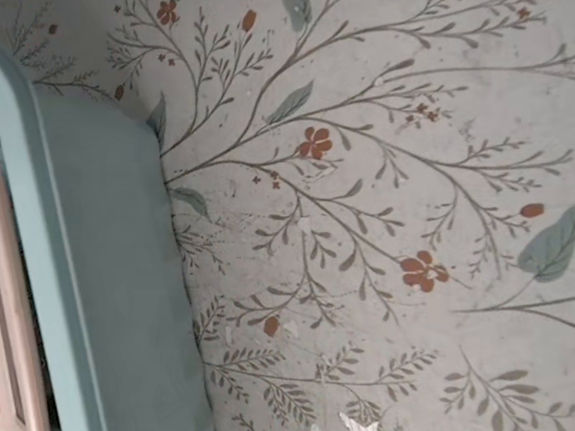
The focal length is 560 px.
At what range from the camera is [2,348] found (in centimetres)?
21.5

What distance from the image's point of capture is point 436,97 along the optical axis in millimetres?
282

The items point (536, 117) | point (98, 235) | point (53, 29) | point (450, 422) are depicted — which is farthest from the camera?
point (53, 29)

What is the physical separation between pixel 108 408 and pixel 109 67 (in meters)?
0.202

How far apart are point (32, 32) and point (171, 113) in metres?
0.111

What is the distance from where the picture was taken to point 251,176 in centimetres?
30.8

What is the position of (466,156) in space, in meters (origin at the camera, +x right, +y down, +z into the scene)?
(0.074, -0.025, 0.282)

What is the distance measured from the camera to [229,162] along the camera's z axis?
310mm

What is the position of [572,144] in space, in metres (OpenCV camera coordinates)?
(0.111, -0.027, 0.272)

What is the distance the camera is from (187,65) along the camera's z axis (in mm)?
310

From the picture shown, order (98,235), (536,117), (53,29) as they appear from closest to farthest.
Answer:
1. (98,235)
2. (536,117)
3. (53,29)

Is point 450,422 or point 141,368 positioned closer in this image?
point 141,368

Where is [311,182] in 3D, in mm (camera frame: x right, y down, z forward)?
(9, -16, 300)

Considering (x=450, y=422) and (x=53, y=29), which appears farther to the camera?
(x=53, y=29)

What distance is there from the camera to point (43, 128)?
18.0cm

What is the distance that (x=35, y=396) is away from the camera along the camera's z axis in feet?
0.665

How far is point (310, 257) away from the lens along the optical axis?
30.5 cm

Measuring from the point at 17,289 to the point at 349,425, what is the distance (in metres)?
0.189

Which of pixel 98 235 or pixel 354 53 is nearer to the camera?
pixel 98 235

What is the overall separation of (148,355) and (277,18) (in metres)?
0.169

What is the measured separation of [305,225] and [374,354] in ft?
0.227

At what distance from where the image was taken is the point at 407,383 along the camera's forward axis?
0.984ft

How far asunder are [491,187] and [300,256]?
91mm
